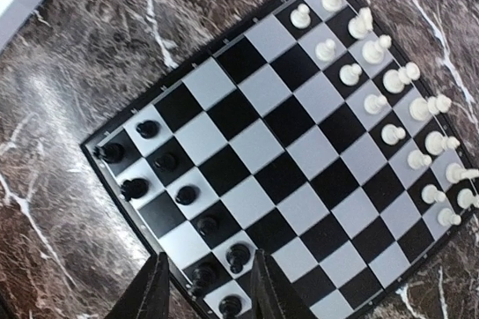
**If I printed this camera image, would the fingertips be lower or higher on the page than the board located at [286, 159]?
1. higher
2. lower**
2

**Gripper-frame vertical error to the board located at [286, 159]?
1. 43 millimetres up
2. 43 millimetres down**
2

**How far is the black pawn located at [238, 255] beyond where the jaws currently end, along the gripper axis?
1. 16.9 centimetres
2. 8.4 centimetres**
2

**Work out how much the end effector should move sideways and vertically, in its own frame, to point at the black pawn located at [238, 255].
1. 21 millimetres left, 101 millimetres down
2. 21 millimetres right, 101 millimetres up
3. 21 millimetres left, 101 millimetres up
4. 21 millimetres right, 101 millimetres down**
4

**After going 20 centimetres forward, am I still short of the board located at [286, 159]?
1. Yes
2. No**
2

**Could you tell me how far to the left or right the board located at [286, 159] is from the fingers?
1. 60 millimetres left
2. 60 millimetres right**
2

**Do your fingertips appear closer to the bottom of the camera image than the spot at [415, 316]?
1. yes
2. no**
2

